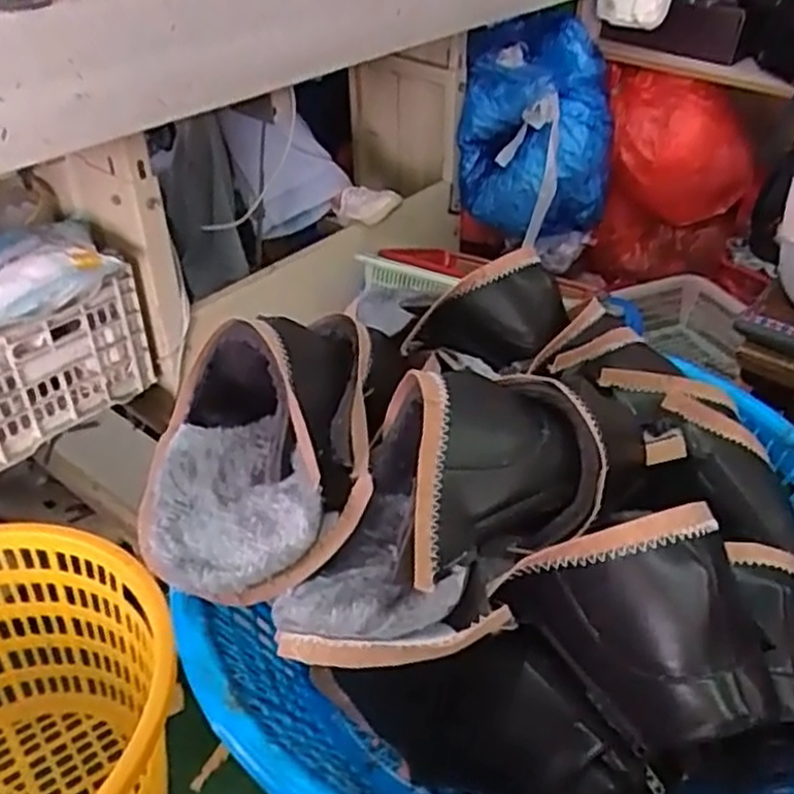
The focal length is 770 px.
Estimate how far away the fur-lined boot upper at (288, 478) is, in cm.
60.1
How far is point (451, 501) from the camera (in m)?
0.45
